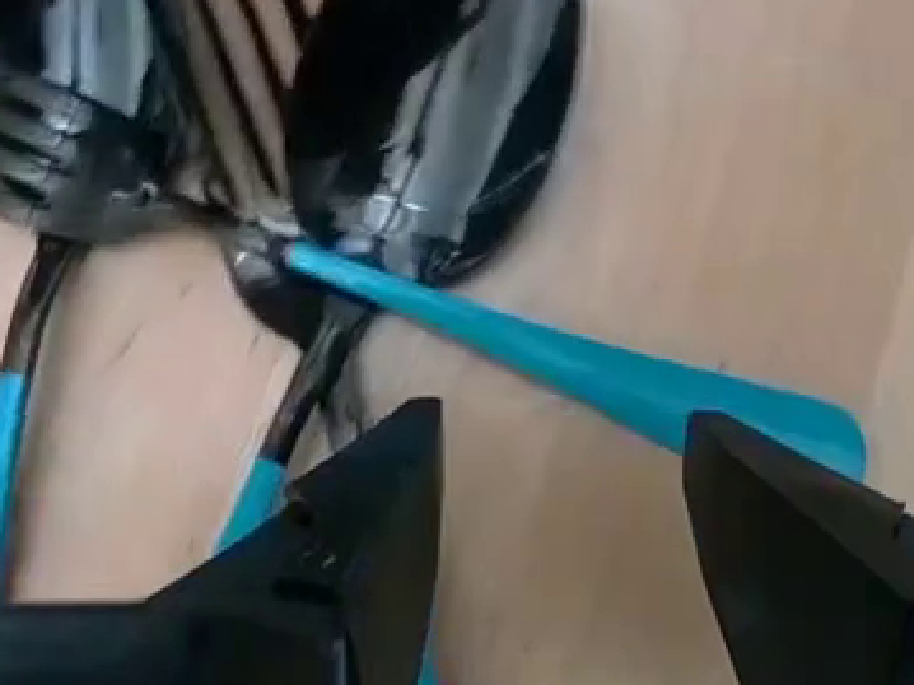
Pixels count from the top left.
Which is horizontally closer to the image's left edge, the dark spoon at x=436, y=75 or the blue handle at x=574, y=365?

the dark spoon

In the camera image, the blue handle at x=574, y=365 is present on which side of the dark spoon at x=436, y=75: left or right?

right

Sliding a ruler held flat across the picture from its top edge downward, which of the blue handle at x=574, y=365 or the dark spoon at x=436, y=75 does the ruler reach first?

the dark spoon

